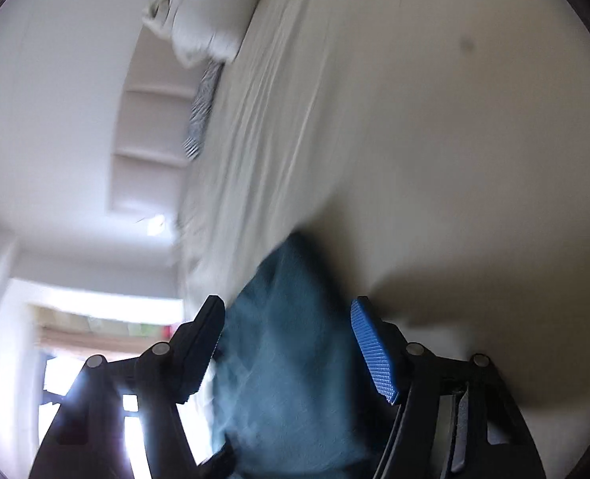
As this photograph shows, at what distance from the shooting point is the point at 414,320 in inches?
4.19

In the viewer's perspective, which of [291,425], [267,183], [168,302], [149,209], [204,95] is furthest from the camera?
[168,302]

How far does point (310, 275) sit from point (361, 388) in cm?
8.3

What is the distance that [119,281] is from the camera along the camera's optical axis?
256.9cm

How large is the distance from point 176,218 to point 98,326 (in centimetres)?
240.7

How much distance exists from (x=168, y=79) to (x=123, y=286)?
97.61 inches

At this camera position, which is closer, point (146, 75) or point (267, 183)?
point (267, 183)

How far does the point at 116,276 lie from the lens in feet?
8.48

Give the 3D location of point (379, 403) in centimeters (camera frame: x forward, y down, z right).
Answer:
(10.4, 8.7, 4.6)

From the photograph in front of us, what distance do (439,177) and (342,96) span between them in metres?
0.12

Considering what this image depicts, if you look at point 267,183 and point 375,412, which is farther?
point 267,183

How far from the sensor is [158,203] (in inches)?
76.79

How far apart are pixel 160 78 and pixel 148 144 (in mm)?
592

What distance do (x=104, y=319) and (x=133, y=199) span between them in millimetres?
2198

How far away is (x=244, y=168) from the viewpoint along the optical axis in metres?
0.40

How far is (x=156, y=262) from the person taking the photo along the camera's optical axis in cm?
285.9

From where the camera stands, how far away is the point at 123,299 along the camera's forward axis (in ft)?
8.18

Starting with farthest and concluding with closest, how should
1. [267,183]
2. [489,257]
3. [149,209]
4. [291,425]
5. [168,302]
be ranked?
[168,302], [149,209], [267,183], [291,425], [489,257]

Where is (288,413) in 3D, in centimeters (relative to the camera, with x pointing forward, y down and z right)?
(17.0, 14.7, -0.4)

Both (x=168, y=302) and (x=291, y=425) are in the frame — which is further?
(x=168, y=302)

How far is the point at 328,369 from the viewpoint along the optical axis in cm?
13.5

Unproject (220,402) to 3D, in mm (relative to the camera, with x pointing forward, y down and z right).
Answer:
(361, 298, -133)

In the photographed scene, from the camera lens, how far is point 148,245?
2.65m
